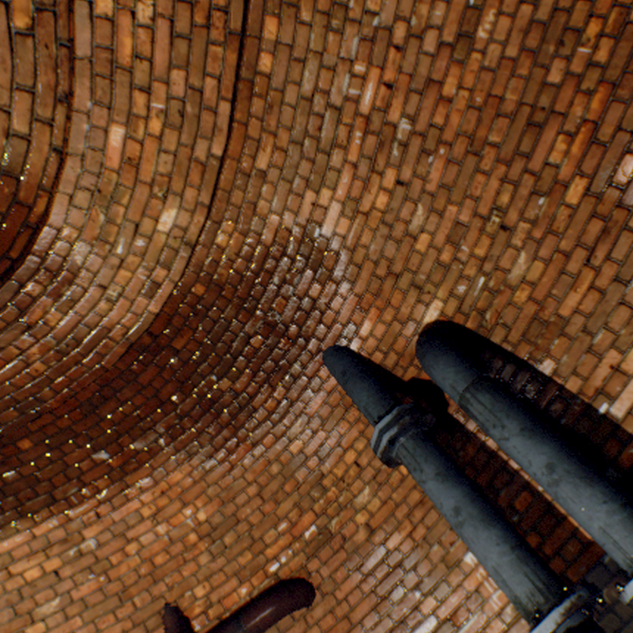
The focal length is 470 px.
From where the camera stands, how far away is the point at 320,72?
9.47 ft

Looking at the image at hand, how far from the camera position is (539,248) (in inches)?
115

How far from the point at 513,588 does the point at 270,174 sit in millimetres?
2757

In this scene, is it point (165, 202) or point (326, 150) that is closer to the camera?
point (165, 202)

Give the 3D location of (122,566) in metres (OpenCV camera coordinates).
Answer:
(-1.50, 1.95, 3.73)

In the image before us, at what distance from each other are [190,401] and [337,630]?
2042 millimetres

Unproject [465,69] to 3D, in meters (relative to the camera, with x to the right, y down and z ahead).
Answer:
(0.89, -1.47, 2.78)

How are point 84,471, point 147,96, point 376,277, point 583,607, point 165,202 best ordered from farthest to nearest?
point 84,471 > point 376,277 > point 165,202 > point 147,96 > point 583,607

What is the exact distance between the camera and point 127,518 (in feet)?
12.3

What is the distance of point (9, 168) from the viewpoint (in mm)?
2532

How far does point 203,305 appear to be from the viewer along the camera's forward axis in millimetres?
3493

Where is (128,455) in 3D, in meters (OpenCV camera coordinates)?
(-1.45, 1.08, 3.73)

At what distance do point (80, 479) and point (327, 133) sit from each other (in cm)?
311

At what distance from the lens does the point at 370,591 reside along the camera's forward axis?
137 inches

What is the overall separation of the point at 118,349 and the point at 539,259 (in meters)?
2.86

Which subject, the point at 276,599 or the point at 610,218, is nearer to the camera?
the point at 610,218

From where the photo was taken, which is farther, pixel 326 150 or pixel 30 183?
pixel 326 150

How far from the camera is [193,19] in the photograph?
2483 mm

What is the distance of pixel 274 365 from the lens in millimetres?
3723

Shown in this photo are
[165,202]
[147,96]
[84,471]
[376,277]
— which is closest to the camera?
[147,96]

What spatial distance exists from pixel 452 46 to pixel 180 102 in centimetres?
160

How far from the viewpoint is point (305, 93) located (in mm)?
2938

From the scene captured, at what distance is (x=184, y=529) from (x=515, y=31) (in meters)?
4.15
